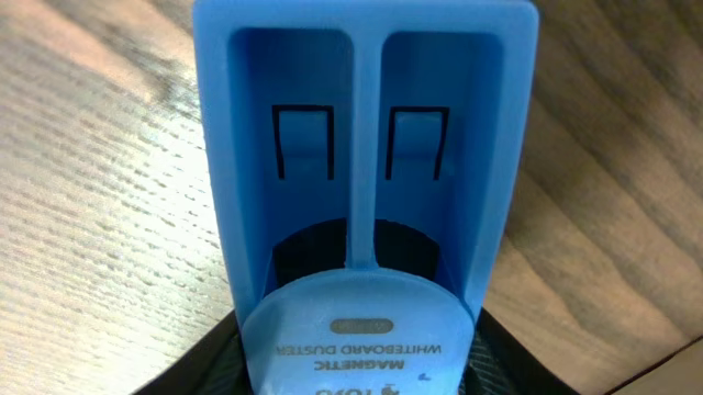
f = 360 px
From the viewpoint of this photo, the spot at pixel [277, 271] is 8.0cm away.
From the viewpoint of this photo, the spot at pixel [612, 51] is 7.3cm away.
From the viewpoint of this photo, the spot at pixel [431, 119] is 6.9cm away.
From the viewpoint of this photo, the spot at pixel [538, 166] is 8.6cm away.
